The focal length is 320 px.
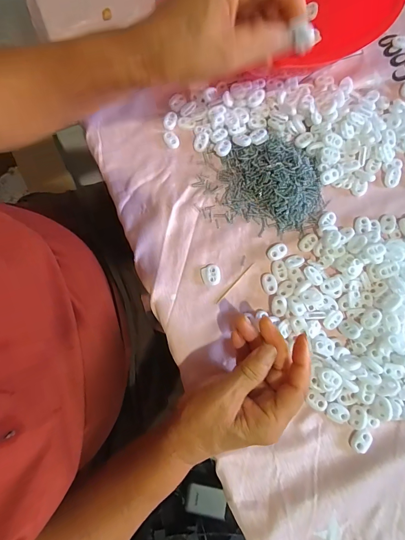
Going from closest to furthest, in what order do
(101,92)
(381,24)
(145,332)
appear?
(101,92) < (381,24) < (145,332)

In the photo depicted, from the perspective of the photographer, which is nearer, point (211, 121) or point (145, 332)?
point (211, 121)

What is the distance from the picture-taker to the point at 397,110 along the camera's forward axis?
14.26 inches

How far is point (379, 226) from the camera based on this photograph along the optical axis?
0.34 meters

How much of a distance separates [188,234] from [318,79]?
250 millimetres

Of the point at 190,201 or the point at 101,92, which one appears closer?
the point at 101,92

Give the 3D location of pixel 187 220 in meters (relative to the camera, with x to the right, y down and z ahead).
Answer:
(-0.017, -0.055, 0.354)

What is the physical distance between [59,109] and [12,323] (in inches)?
7.65

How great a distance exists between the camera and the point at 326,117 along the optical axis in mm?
358

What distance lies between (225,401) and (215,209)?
20.3 centimetres

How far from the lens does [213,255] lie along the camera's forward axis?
1.138 ft

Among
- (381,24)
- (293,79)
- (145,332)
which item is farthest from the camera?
(145,332)

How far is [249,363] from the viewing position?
263 millimetres

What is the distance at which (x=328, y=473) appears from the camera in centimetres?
29.9

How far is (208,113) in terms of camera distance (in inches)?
14.64

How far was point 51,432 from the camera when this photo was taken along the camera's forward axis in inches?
9.37

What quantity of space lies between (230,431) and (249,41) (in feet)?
0.99

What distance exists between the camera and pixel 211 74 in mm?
251

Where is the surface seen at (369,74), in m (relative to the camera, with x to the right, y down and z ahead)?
(0.205, -0.240, 0.388)

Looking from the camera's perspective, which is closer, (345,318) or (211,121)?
(345,318)

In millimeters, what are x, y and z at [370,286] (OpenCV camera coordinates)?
(178, 17, 335)

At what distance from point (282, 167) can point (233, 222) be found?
0.08m

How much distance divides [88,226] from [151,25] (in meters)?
0.30
